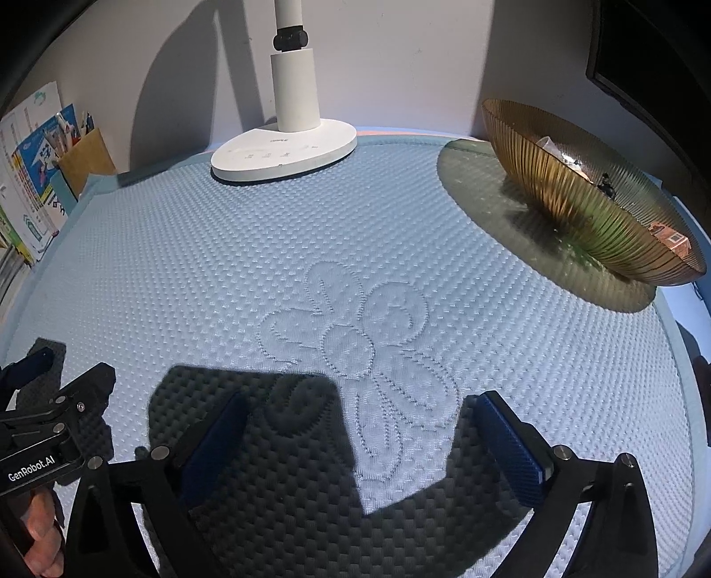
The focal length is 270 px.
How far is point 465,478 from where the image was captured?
90 millimetres

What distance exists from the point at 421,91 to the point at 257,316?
1.103 feet

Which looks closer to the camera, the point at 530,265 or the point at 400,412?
the point at 400,412

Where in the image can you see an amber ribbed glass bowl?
[569, 196]

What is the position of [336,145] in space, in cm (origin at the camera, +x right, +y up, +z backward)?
(-1.9, 15.2, -21.4)

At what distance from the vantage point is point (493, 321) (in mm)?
131

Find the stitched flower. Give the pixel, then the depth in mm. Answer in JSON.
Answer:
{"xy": [351, 343], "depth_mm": 125}

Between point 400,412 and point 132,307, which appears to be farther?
point 132,307

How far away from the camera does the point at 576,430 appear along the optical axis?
0.094 m

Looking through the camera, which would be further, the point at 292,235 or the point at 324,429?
the point at 292,235

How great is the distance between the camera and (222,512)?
0.265 feet

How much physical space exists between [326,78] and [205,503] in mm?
407

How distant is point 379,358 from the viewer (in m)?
0.121

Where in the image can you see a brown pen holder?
[85,160]

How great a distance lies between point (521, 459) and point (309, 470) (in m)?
0.077

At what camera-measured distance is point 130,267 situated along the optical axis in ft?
0.523

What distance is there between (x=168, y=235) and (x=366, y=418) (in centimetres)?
20.1

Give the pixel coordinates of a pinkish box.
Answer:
[671, 240]

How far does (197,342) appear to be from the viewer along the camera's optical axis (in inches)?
4.92

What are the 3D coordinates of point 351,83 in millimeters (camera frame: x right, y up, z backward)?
(-8, 286, -252)

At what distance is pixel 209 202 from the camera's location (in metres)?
0.197

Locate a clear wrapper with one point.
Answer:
(551, 147)

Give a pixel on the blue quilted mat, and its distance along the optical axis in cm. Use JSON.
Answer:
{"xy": [222, 267], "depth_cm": 15.3}
